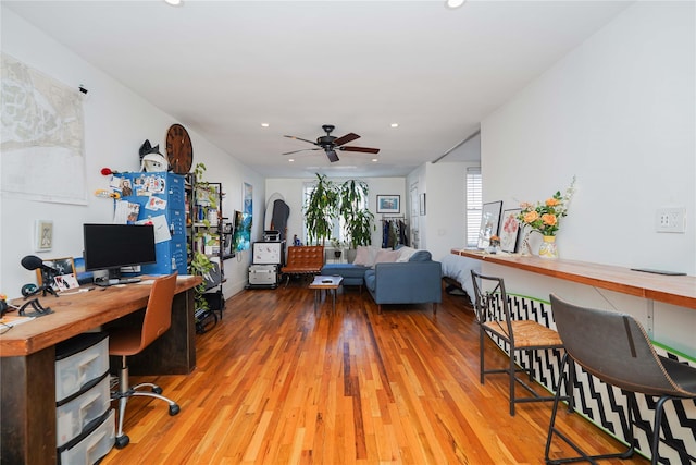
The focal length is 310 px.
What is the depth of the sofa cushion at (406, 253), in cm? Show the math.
Edge pixels: (397, 251), (417, 251)
True span ≈ 35.2 cm
Span in pixels = 417 - 397 = 20 px
Distance from the camera = focal length · true span / span in pixels = 310 · 35.2 / 20 = 545.6 cm
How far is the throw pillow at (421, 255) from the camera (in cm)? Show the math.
Edge pixels: (408, 259), (432, 257)
True span ≈ 34.2 cm
Span in pixels = √((432 - 408)² + (259 - 257)²) = 24 px
Distance from the camera = focal length · true span / span in pixels = 310 · 34.2 / 24 = 441.8 cm
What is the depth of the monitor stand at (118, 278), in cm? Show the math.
Edge pixels: (94, 283), (140, 277)
True span ≈ 35.9 cm
Span in pixels = √((140 - 94)² + (283 - 277)²) = 46 px
Distance from the camera = focal length · true span / span in pixels = 310 · 35.9 / 46 = 241.9 cm
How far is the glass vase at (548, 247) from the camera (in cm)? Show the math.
Edge pixels: (548, 235), (548, 258)
True span ≈ 18.1 cm
Span in pixels = 258 - 235 = 23 px
Distance from the camera = focal length · true span / span in pixels = 310 · 18.1 / 23 = 244.0 cm
